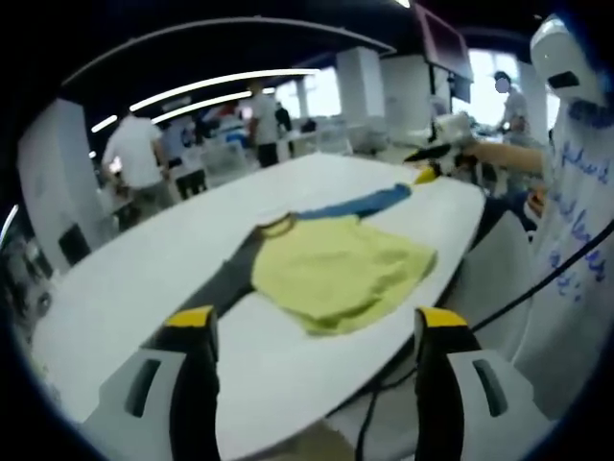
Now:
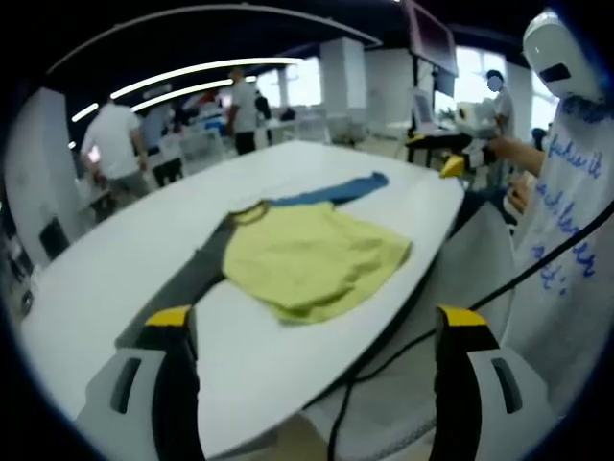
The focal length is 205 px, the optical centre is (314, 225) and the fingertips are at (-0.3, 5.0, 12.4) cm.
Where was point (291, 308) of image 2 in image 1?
[319, 319]
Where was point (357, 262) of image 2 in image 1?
[383, 274]
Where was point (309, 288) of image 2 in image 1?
[336, 300]
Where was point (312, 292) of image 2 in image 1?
[339, 303]
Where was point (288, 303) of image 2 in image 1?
[316, 314]
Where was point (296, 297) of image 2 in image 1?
[324, 308]
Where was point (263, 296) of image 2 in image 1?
[292, 307]
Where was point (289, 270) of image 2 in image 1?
[316, 282]
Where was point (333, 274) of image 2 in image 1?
[360, 285]
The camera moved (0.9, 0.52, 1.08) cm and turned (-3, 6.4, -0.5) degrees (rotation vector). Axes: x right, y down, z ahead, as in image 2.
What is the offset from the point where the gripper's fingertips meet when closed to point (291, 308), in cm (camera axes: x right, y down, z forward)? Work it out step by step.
In image 1: (319, 319)
Lens distortion: small
With the camera's turn undone = (319, 319) rotated by (3, -6.4, 0.5) degrees = (295, 307)
Shift in x = 295 − 291 = 4 px, too small to triangulate
Estimated depth ≈ 29.2 cm
Right of the camera ≈ -3.5 cm
Down from the camera ≈ 12.5 cm
From the fingertips = (right, down, depth) − fingertips = (-3.5, 12.5, 29.2) − (-0.3, 5.0, 12.4) = (-3.2, 7.5, 16.8) cm
If I closed now, would that point be between the fingertips? no
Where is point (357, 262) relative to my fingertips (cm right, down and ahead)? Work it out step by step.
In image 1: (383, 274)
Lens distortion: small
With the camera's turn undone = (383, 274) rotated by (3, -6.4, 0.5) degrees = (357, 262)
Shift in x = 357 − 357 = 0 px, too small to triangulate
Estimated depth ≈ 37.5 cm
Right of the camera ≈ 8.0 cm
Down from the camera ≈ 6.9 cm
From the fingertips = (right, down, depth) − fingertips = (8.0, 6.9, 37.5) − (-0.3, 5.0, 12.4) = (8.3, 1.9, 25.1) cm
If I closed now, would that point be between the fingertips? no
